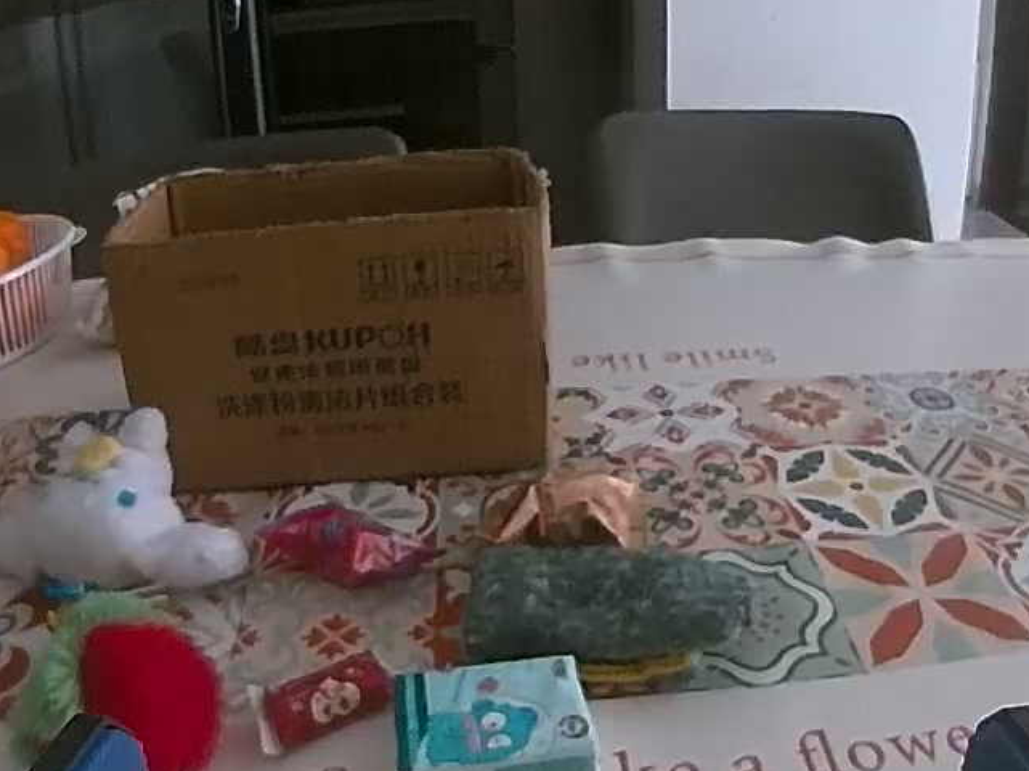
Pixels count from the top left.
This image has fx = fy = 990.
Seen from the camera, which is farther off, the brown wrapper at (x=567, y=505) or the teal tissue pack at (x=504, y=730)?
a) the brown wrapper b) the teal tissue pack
a
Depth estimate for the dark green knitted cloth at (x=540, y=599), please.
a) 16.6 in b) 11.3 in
a
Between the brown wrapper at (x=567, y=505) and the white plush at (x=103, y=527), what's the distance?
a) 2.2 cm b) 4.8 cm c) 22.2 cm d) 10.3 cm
c
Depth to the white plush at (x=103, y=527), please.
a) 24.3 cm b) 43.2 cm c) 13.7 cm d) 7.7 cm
b
